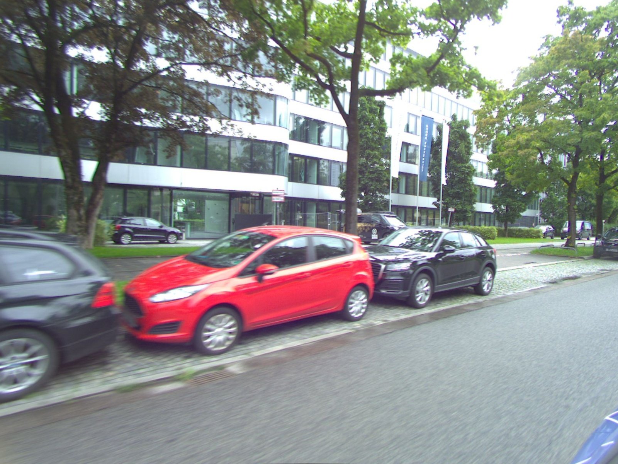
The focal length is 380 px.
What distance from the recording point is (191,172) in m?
24.1

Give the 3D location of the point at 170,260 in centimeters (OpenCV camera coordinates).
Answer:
(-194, 38, 537)

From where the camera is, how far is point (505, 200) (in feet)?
156

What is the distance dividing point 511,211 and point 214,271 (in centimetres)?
4924

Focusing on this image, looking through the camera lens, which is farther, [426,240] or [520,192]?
[520,192]

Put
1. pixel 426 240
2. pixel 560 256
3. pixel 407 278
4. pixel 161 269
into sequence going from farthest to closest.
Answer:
pixel 560 256 → pixel 426 240 → pixel 407 278 → pixel 161 269

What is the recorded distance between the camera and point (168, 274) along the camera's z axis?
15.5 ft

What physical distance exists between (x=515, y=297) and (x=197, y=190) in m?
21.6

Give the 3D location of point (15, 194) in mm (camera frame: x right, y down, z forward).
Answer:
(-18534, -2293, 24253)

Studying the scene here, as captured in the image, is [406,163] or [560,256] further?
[406,163]

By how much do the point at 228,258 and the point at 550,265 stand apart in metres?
15.3

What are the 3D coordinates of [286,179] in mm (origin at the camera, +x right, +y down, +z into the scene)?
(-1589, -3554, 27201)

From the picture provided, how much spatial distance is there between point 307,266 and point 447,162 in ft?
125

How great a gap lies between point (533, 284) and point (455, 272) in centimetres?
429

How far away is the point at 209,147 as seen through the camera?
28.3 meters

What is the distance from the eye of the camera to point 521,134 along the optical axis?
19.7 m

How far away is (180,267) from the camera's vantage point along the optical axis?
4.95 metres

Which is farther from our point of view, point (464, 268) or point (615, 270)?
point (615, 270)

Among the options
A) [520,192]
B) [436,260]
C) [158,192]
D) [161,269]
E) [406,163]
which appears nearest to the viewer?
[161,269]

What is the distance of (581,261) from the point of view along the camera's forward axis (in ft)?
57.7

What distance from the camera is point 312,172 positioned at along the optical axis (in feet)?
109

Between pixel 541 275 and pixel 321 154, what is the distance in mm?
22741

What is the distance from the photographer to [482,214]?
170 feet
